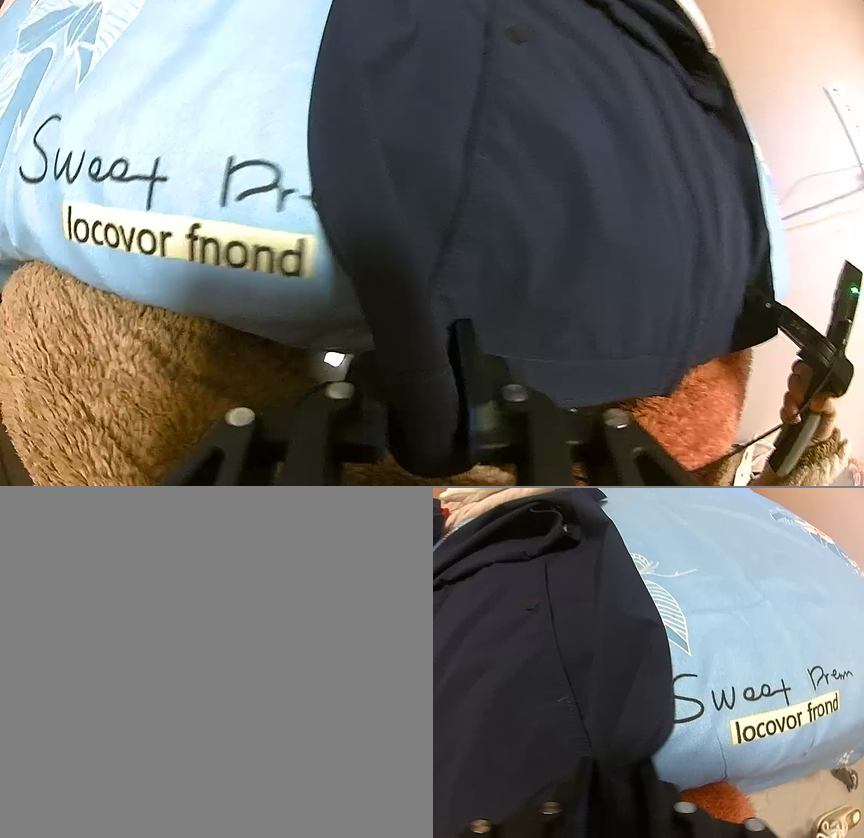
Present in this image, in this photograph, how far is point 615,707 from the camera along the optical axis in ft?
0.377

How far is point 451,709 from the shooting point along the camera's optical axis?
0.375ft

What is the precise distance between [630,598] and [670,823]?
0.432 ft

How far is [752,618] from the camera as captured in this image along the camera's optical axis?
16.3 cm

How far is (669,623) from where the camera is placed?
15.6 centimetres

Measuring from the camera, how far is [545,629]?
14.9 centimetres

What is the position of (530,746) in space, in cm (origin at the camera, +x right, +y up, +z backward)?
(-6.3, -4.3, -10.7)

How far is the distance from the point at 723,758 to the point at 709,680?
45mm

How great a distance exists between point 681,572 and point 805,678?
13.0cm

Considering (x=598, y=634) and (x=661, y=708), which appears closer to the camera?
(x=661, y=708)

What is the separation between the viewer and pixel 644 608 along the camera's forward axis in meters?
0.147

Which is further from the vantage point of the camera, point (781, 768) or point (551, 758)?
point (781, 768)

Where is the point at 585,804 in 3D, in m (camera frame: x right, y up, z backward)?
(-0.022, -0.051, -0.071)

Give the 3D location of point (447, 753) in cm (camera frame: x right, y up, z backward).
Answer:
(-12.7, -5.2, -9.8)

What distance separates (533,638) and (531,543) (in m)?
0.170

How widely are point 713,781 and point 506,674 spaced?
0.480 feet

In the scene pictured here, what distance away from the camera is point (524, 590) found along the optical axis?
182mm

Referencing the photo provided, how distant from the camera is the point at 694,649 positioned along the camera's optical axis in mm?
145

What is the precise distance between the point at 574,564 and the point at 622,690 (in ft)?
0.472

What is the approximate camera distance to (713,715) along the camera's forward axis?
124 millimetres
